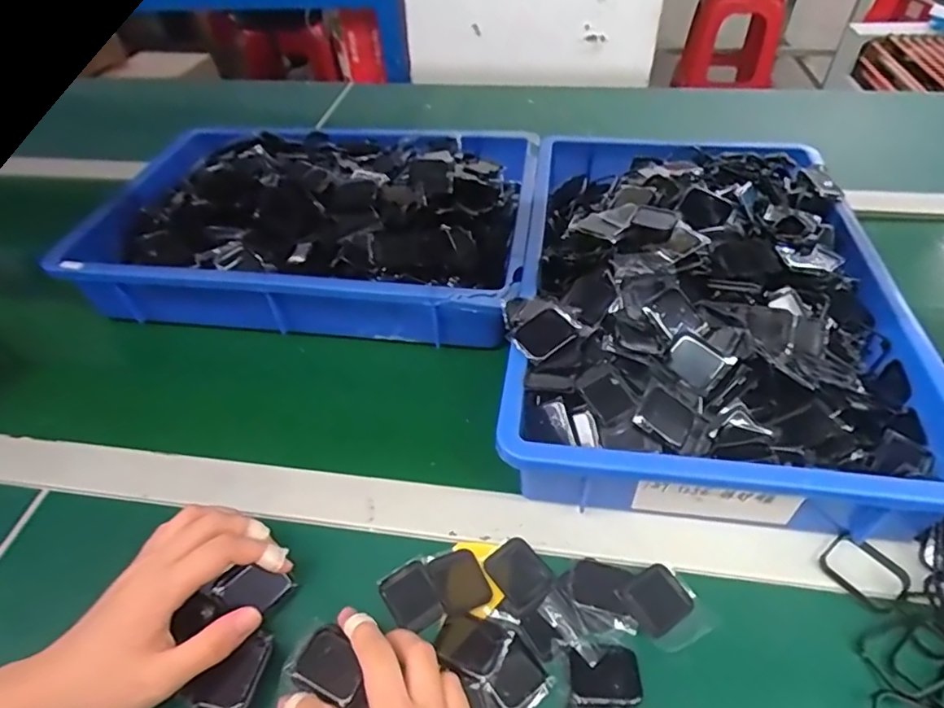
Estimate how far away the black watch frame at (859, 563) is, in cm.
35.6
